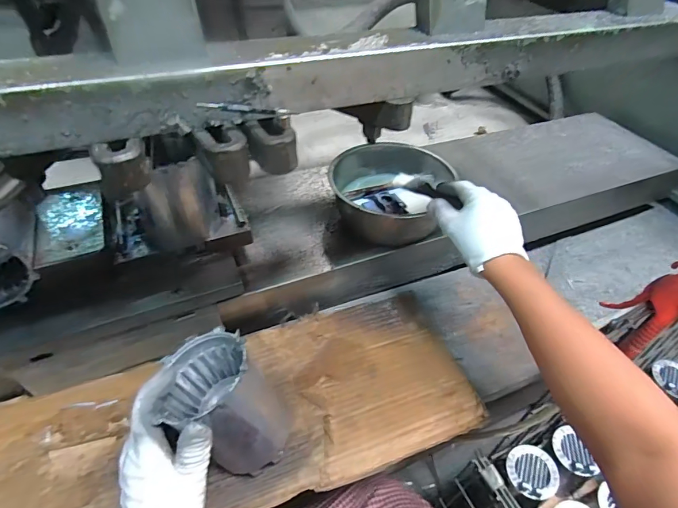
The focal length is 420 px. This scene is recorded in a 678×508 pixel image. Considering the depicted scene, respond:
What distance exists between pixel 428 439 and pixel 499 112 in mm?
1035

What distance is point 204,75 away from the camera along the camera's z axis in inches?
11.17

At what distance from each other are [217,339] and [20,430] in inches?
9.49

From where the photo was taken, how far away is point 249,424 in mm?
397

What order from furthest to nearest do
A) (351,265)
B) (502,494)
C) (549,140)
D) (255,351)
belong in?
(549,140)
(502,494)
(351,265)
(255,351)

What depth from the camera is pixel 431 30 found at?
0.342 m

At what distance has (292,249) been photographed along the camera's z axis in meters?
0.608

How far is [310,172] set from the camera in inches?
28.63

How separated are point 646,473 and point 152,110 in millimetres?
427

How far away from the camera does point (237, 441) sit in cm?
38.9

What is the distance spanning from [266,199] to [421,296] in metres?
0.293

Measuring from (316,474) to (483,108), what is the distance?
1127 millimetres

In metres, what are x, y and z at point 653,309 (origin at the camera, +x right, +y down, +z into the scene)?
(0.374, 0.066, 0.469)

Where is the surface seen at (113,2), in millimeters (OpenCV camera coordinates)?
(-137, -153, 265)

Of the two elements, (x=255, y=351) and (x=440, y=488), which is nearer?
(x=255, y=351)

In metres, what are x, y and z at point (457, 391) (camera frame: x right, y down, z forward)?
(0.142, 0.164, 0.489)

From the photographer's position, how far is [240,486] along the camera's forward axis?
42.5 centimetres

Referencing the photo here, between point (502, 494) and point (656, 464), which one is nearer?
point (656, 464)

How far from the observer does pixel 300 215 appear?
649 millimetres

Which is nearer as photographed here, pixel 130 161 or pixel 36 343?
pixel 130 161

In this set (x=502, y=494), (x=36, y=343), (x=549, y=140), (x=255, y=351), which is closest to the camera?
(x=36, y=343)

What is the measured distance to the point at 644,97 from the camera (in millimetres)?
835

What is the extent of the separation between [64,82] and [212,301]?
0.974 feet
